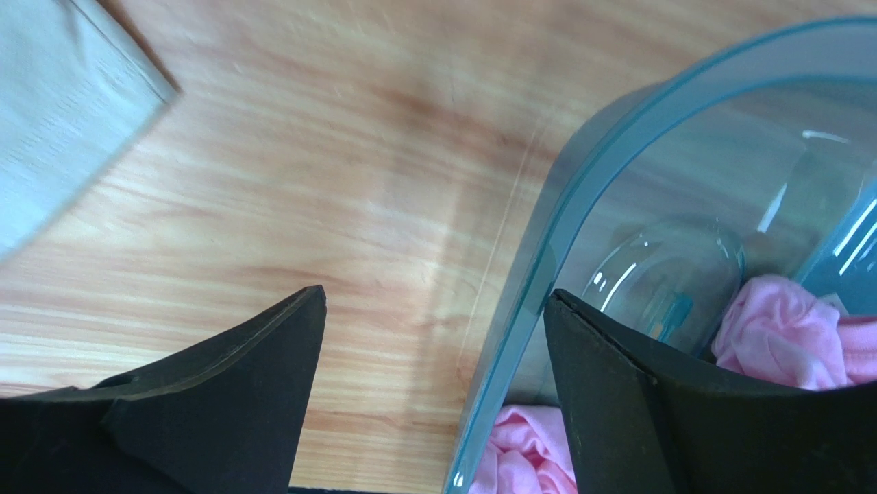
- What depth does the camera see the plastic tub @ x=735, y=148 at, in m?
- About 0.213 m.
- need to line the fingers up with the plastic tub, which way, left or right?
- Right.
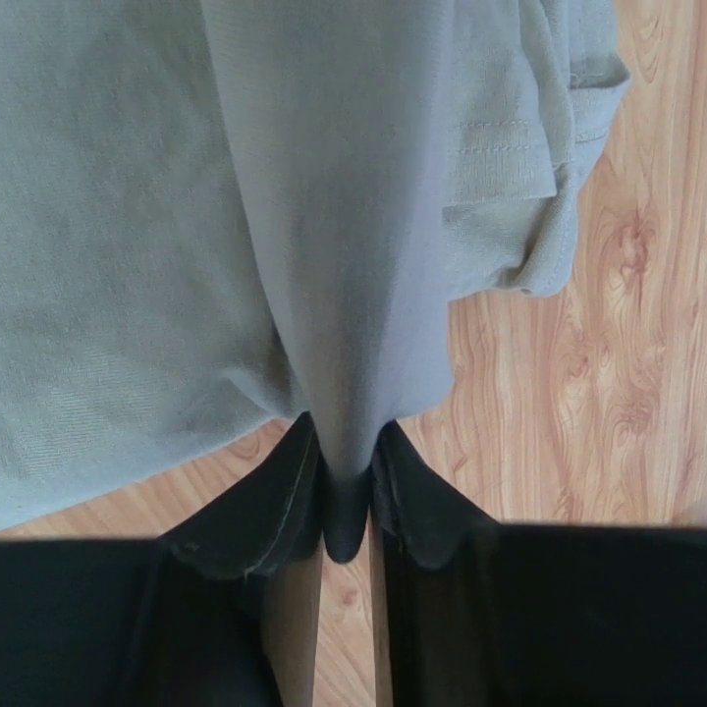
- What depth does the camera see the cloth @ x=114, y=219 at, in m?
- About 0.165 m.
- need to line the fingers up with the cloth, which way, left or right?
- Left.
